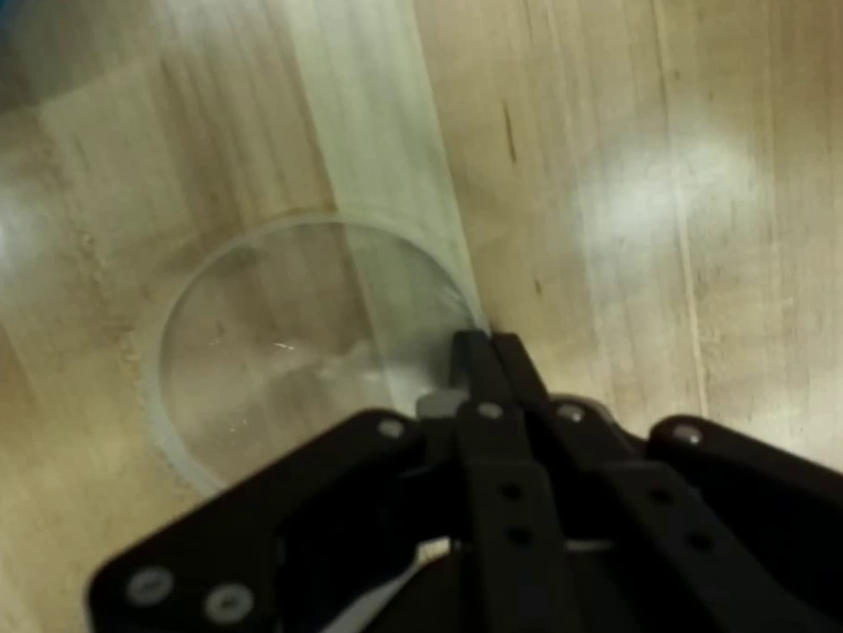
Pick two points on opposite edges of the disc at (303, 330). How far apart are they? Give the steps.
True size: about 7.8 cm
Opposite edges: (151, 397), (443, 269)
Size in pixels = sqrt((443 - 151)^2 + (397 - 269)^2) = 319 px
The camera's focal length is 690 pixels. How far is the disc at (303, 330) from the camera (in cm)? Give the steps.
Distance from the camera = focal length * true size / size in pixels = 690 * 7.8 / 319 = 16.9 cm
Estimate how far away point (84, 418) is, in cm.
16.9
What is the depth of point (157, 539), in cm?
9.1
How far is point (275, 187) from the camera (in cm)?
15.7
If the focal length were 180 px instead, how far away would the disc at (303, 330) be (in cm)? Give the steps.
Distance from the camera = focal length * true size / size in pixels = 180 * 7.8 / 319 = 4.4 cm
